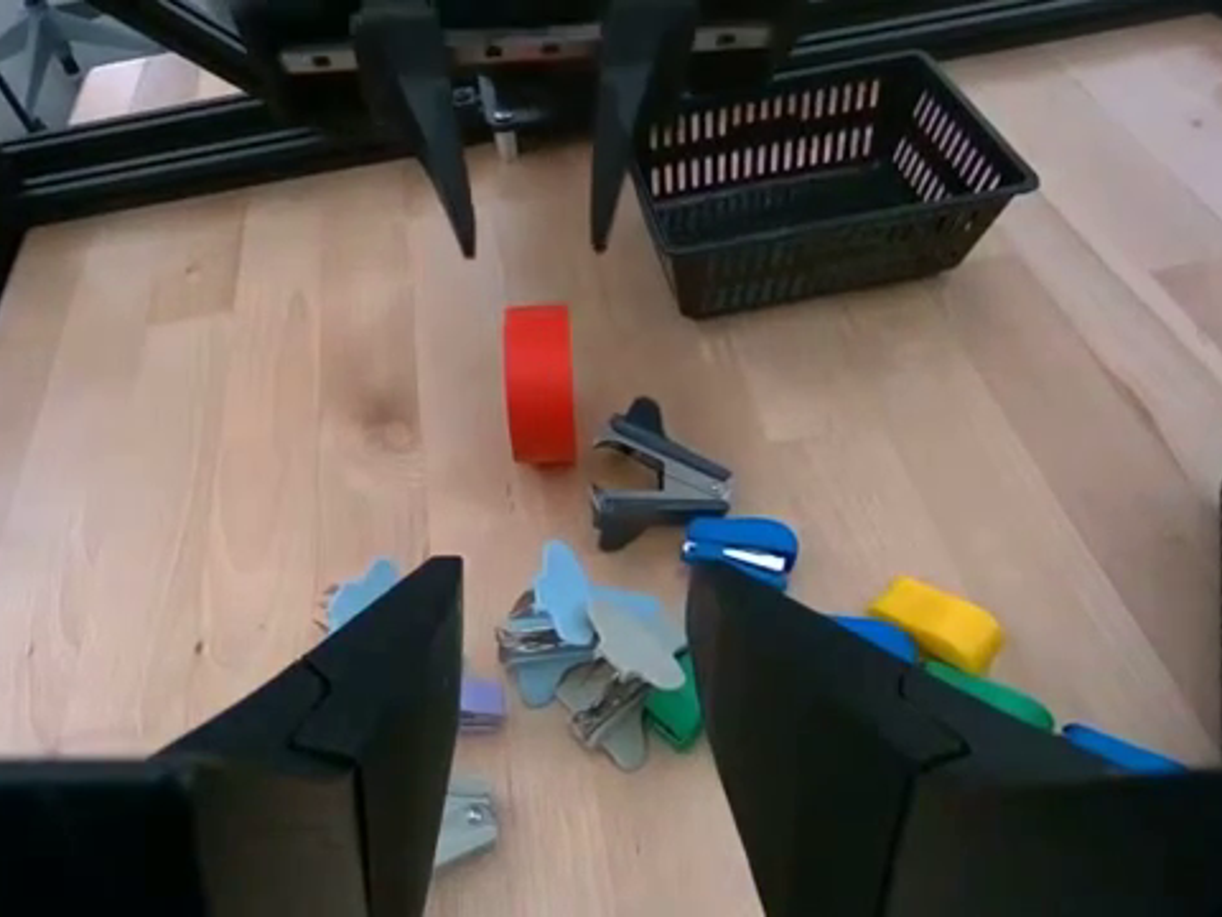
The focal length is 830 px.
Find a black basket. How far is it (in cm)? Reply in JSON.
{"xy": [826, 182], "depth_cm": 42.5}
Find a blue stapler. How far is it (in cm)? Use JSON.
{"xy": [752, 543], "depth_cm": 29.0}
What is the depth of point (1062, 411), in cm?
32.7
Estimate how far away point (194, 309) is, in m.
0.428
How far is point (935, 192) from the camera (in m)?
0.387
